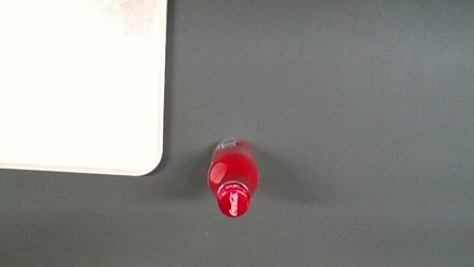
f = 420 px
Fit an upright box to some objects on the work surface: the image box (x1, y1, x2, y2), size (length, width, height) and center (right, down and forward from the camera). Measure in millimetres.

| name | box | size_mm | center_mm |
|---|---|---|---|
| red bottle | [208, 138, 259, 217] | [47, 42, 186] | [-5, 36, 440] |

